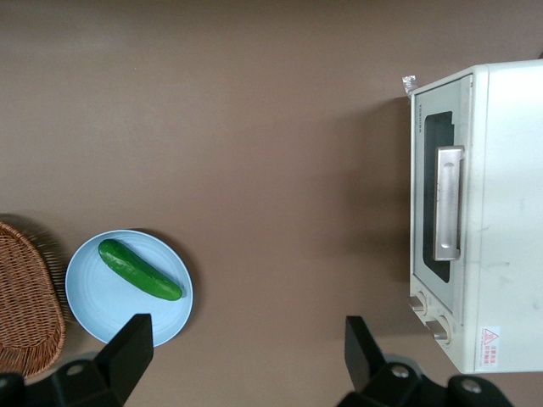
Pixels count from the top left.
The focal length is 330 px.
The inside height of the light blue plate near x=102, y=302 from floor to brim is 1.8 cm.
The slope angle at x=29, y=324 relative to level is 1°.
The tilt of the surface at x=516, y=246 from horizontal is 2°.
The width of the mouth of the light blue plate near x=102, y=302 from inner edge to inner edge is 21.1 cm.
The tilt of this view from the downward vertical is 10°.
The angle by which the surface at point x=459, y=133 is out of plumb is 5°.
